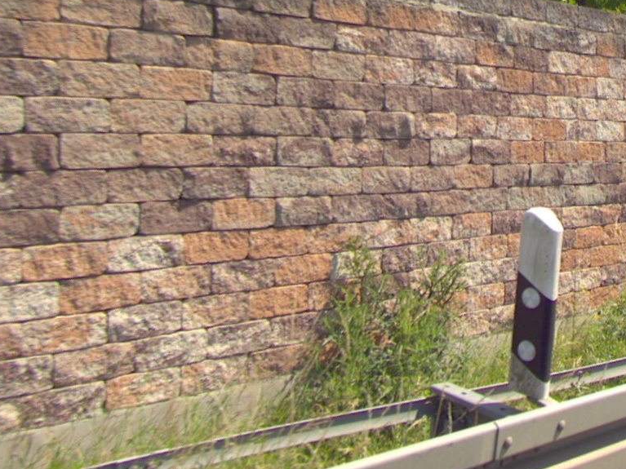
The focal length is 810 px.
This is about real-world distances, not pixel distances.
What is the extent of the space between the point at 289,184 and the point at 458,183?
122 centimetres

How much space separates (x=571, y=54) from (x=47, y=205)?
3556mm

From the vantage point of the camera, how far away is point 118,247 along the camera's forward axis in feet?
12.8

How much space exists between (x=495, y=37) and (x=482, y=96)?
1.26 ft

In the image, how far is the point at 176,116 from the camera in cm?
395

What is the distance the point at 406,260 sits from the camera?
4809mm

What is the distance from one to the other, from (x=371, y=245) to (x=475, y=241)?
2.77 feet

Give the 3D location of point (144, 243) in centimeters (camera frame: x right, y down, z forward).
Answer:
(-75, 3, 395)

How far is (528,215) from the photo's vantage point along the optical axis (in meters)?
5.34

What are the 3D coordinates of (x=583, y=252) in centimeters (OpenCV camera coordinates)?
(196, 14, 569)

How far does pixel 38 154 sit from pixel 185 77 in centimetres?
73

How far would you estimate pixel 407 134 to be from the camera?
15.5ft

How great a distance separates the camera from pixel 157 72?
12.8 feet

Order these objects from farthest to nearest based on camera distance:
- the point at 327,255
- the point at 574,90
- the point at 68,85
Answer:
the point at 574,90, the point at 327,255, the point at 68,85

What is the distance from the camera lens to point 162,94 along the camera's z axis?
3903mm

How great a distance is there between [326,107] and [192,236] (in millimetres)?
975

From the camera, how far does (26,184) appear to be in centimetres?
363

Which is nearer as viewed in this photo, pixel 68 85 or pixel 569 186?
pixel 68 85

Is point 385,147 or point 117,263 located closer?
point 117,263

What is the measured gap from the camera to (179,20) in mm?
3876

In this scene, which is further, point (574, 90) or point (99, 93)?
point (574, 90)

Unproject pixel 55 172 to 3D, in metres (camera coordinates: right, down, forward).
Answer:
(-1.07, -0.26, 3.69)

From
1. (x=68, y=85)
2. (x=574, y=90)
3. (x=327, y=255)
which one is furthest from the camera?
(x=574, y=90)
